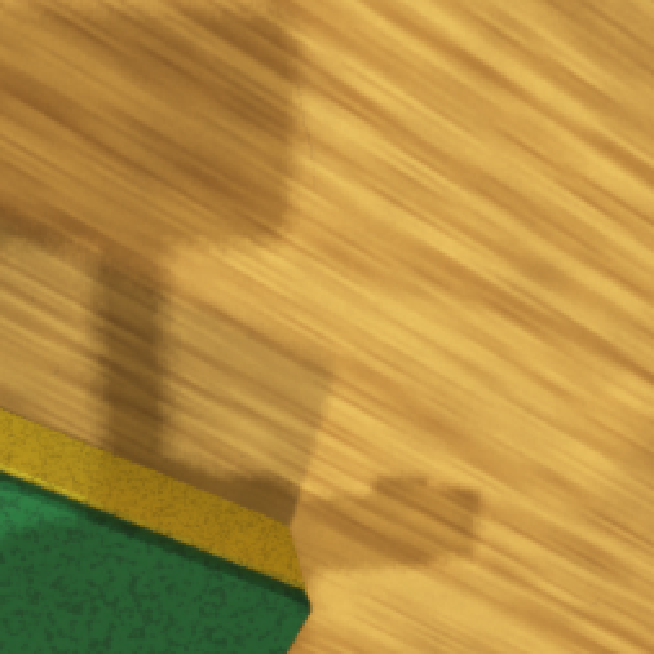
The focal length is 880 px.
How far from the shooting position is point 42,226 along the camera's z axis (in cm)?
21.6

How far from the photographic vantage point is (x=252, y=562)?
0.220 meters

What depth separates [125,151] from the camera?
0.703 ft

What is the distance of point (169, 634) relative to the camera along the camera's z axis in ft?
0.698

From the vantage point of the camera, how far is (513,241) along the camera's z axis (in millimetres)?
240

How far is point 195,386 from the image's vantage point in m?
0.236

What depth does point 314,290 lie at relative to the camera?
0.768ft

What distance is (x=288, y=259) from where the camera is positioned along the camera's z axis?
0.230 metres

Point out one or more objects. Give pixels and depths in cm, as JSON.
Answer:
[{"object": "sponge", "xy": [60, 601], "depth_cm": 20.5}]
